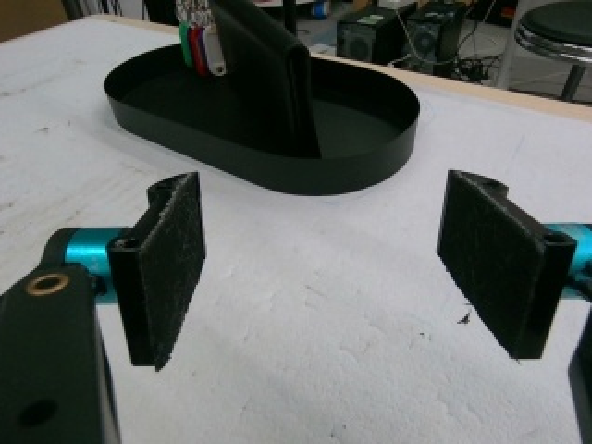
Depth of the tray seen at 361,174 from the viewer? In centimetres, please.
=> approx. 26.6 cm
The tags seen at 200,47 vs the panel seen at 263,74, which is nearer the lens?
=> the panel
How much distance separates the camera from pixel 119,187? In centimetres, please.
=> approx. 29.0 cm
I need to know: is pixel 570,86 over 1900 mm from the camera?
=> no
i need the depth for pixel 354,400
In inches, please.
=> approx. 6.7 in
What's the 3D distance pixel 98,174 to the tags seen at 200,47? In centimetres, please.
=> approx. 17.2 cm
